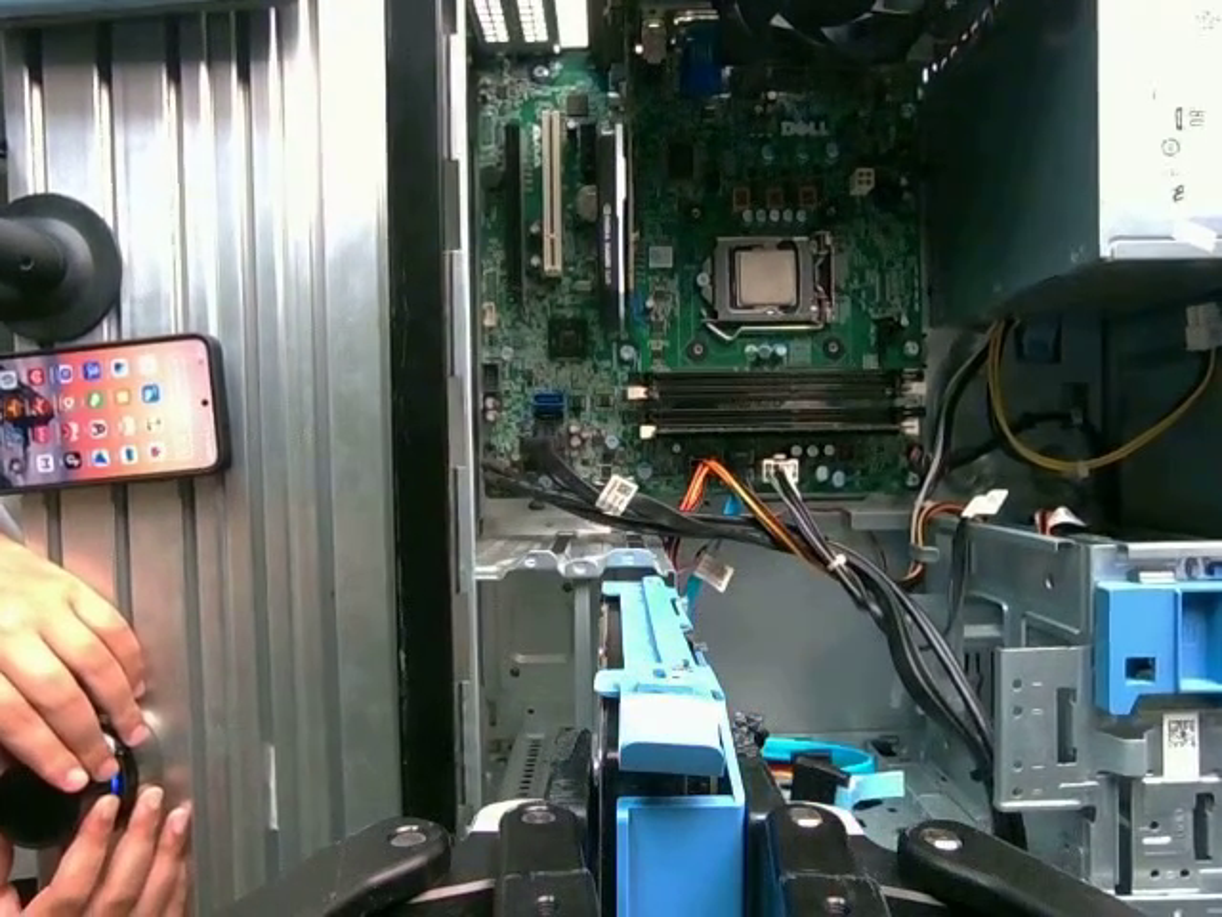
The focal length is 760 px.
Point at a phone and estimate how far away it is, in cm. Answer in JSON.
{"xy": [121, 411], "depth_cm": 42.1}
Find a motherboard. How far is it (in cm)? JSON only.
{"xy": [697, 247], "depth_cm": 41.6}
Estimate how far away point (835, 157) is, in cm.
41.3
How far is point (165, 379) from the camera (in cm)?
41.9
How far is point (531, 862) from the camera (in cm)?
9.6
